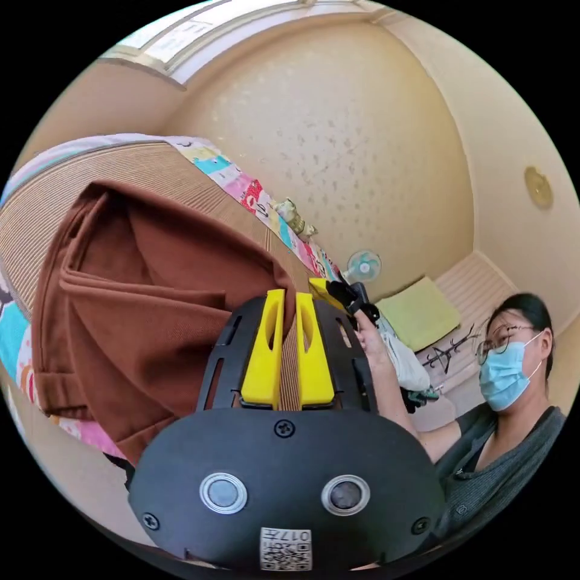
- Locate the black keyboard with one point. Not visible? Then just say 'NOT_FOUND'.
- NOT_FOUND
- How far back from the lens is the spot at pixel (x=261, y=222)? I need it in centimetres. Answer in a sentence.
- It's 90 centimeters away.
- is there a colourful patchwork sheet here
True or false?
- true
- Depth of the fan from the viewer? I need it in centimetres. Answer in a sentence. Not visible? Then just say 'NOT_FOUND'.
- That's 183 centimeters.
